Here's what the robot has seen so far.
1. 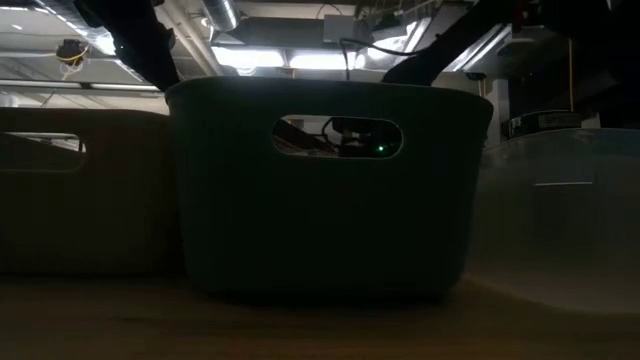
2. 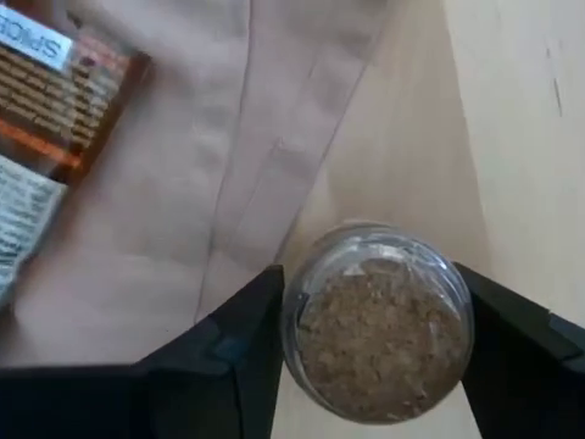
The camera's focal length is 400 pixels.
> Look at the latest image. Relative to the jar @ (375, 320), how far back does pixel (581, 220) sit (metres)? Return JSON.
{"estimate_m": 0.050}
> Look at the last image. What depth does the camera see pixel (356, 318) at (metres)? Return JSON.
{"estimate_m": 0.072}
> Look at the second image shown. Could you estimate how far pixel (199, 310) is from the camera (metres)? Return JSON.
{"estimate_m": 0.130}
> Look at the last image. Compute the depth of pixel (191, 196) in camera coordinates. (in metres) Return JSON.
{"estimate_m": 0.128}
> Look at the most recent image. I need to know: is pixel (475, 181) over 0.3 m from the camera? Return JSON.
{"estimate": false}
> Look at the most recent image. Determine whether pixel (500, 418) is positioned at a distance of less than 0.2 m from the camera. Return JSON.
{"estimate": true}
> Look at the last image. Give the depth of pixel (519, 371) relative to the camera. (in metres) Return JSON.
{"estimate_m": 0.065}
